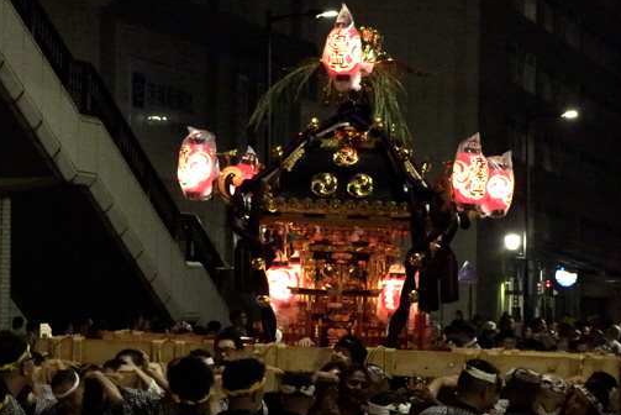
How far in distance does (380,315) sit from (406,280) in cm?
154

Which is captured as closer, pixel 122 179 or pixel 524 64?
pixel 122 179

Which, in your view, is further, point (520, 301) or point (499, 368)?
point (520, 301)

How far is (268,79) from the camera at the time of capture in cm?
2983

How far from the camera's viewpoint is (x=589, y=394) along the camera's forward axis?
32.9 ft

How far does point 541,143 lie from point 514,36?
5736 mm

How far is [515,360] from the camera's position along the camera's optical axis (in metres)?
14.0

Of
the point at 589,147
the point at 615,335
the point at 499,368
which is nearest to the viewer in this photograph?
the point at 499,368

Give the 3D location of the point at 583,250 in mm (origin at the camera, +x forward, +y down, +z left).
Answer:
(58460, 1662, -10649)

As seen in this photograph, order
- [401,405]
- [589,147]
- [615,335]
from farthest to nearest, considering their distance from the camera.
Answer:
[589,147] → [615,335] → [401,405]

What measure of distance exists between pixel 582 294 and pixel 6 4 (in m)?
43.7

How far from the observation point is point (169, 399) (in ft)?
30.1

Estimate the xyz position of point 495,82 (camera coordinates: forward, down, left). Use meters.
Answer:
(46.49, -3.88, -5.74)

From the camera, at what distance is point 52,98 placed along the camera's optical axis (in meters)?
24.9

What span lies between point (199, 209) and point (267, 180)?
17293 mm

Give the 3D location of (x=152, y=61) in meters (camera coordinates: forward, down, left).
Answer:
(34.56, -3.36, 3.63)

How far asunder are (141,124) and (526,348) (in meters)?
17.2

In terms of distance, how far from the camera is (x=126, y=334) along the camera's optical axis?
18.4 metres

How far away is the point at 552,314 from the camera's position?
5514 centimetres

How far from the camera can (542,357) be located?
1406cm

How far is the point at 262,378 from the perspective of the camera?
8.37 meters

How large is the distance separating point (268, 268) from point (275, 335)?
3.95 ft

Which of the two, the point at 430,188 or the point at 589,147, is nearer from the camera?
the point at 430,188
